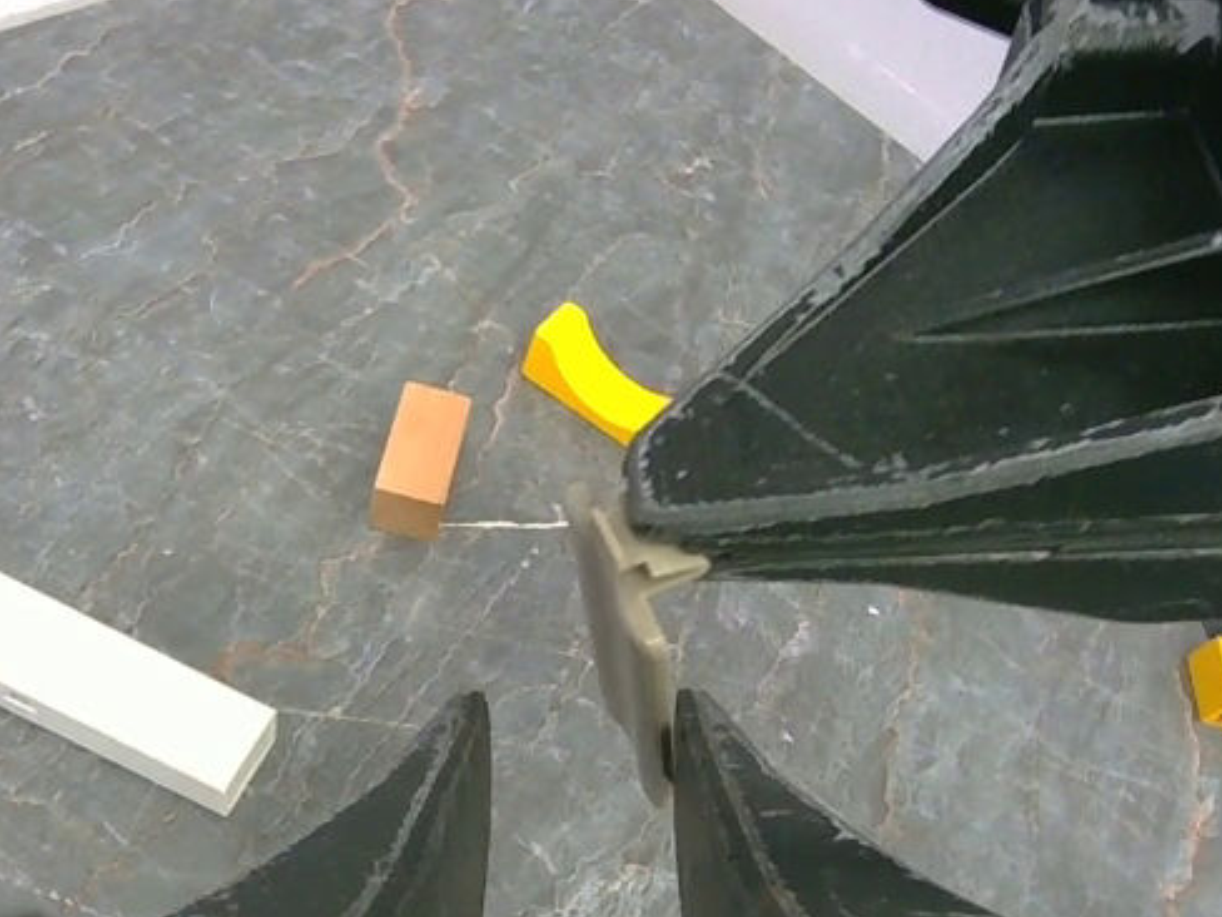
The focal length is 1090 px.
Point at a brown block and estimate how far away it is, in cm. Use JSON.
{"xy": [419, 462], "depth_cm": 37.4}
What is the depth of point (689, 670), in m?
0.390
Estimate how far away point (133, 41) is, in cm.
48.0
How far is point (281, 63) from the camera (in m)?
0.498
